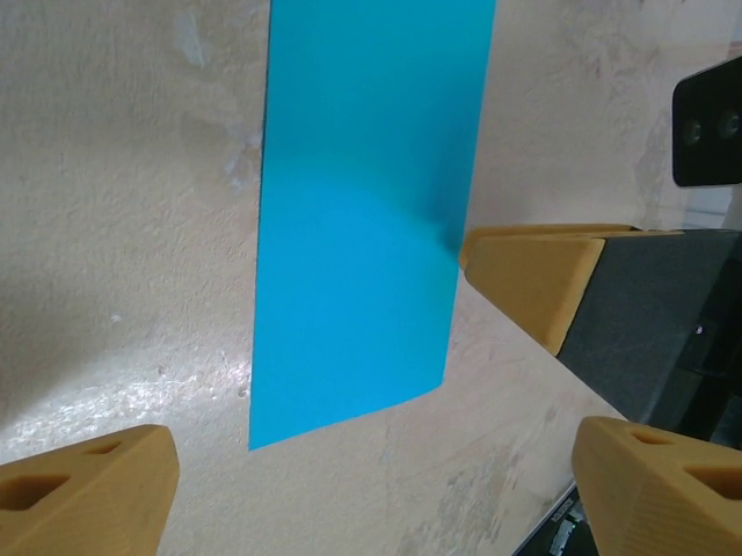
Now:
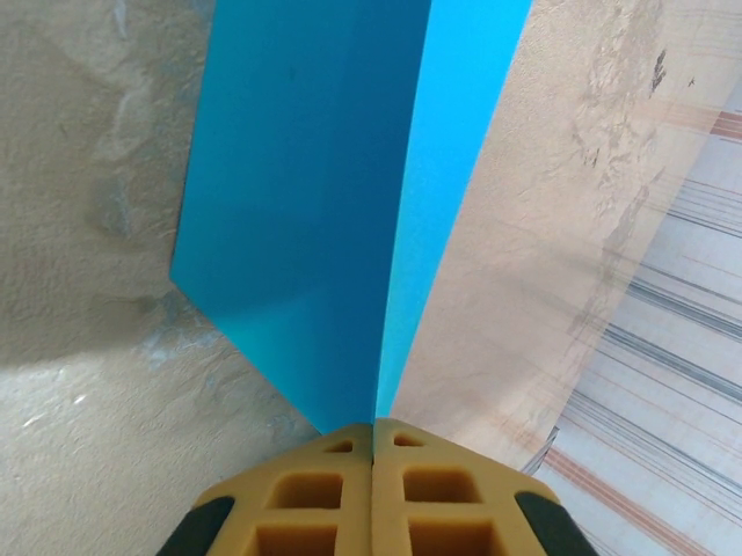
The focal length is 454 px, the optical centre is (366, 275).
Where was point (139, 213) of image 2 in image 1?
[209, 47]
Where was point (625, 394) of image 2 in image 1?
hidden
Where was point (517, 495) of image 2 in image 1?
on the gripper
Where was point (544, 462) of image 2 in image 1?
hidden
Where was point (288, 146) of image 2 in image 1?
out of view
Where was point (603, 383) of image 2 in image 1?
hidden
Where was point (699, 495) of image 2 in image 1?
out of view
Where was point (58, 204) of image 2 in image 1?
[155, 29]
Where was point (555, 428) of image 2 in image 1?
hidden
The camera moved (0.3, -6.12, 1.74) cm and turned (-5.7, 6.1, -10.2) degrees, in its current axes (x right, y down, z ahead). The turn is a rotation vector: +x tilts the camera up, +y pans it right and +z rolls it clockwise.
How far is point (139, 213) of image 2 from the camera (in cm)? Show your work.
In image 1: (209, 47)
Lens distortion: small
With the camera's turn undone = (209, 47) rotated by (5.7, -6.1, 10.2) degrees = (194, -56)
Parallax in y = -56 − 213 = -269 px
Pixels from centre = -56 − 275 = -331 px
Depth = (focal length × move down − pixels from centre × move ahead) ÷ parallax = (454 × (-6.12) − (-331) × 1.74) ÷ (-269) = (-2778.48 − (-575.94)) ÷ (-269) = -2202.54 ÷ (-269) = 8.2 cm
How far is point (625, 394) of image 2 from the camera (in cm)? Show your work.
In image 1: hidden, so can't triangulate
Depth by eye ≈ 63.0 cm
